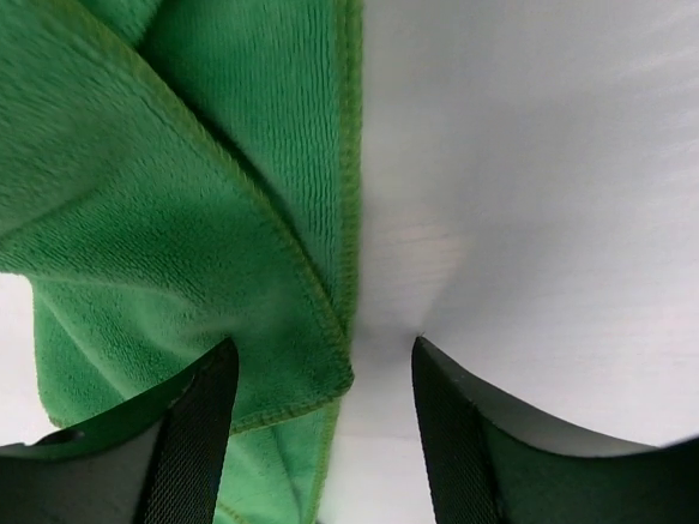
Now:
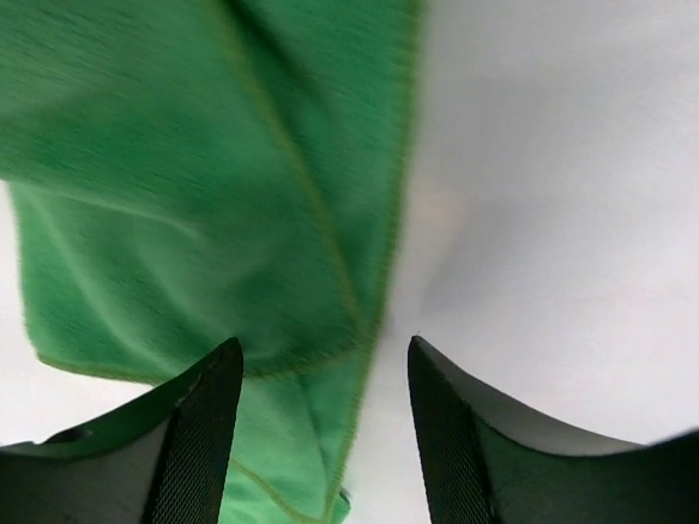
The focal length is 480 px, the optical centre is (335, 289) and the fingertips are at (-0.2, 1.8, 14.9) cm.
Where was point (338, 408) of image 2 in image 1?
[309, 450]
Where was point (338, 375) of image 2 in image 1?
[309, 422]
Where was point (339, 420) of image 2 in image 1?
[310, 461]
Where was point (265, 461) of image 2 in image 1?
[239, 497]
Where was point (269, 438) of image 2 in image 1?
[241, 476]
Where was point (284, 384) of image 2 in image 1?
[256, 434]
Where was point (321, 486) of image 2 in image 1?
[295, 522]
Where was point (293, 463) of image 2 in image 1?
[265, 500]
